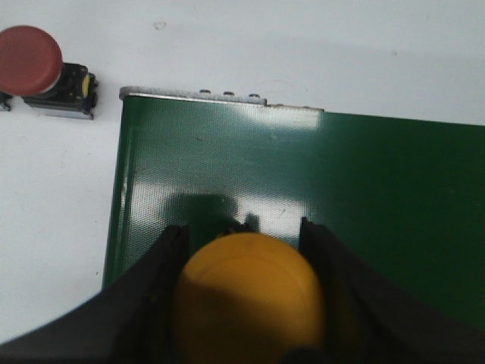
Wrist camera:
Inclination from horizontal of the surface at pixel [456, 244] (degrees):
0
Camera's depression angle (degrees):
83
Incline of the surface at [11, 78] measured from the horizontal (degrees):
4
